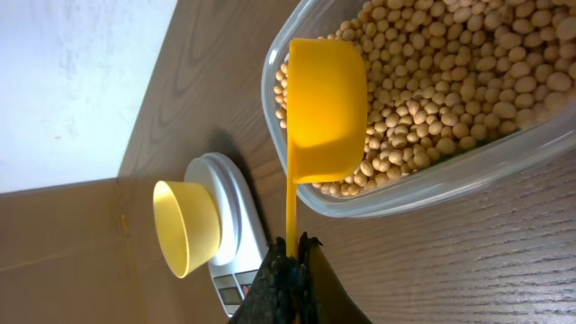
**How far from the tips of my gripper is the white scale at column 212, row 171 in meters? A rough figure will do. Tell me briefly.**
Looks like 0.27 m.

**if the hand moves 0.02 m straight ahead, does it still fall short of the scoop at column 327, row 100
(yes/no)**
yes

**Would you say the pale yellow bowl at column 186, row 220 is left or right of the gripper? Tell me briefly.**
My answer: left.

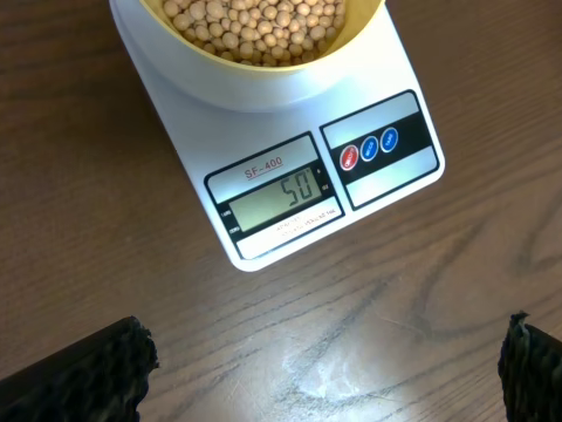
**How far from the tips of my gripper is the white scale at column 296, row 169 in meters? A rough figure will do. Tell me briefly.**
Looks like 0.14 m.

